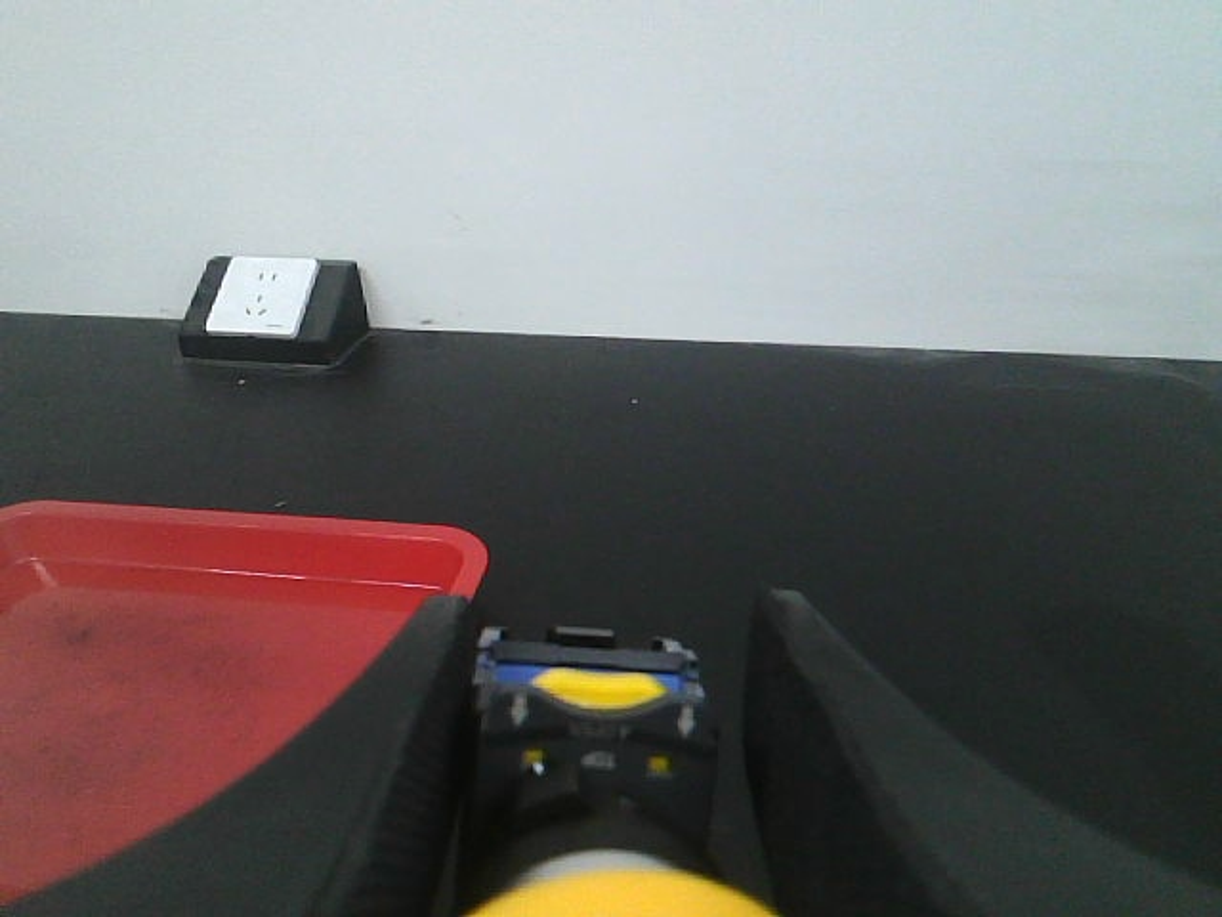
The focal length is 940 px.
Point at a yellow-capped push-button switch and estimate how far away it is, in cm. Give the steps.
Position in the image: (575, 686)
Opposite edges: (533, 685), (662, 694)
Span in pixels = √((662 - 533)² + (694 - 685)²) = 129 px
Physical span ≈ 1.3 cm
Distance = focal length × physical span / span in pixels = 940 × 1.3 / 129 = 9.5 cm
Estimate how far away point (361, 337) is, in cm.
89.6
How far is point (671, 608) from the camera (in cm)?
53.8
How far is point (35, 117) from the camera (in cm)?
87.1
